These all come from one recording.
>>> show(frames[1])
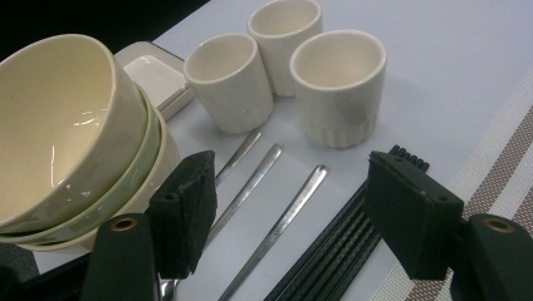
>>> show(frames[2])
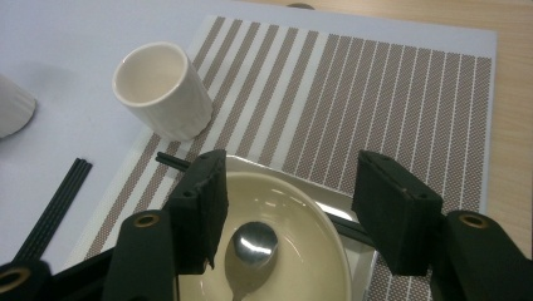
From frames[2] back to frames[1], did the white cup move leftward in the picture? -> no
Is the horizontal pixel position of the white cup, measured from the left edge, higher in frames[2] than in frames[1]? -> no
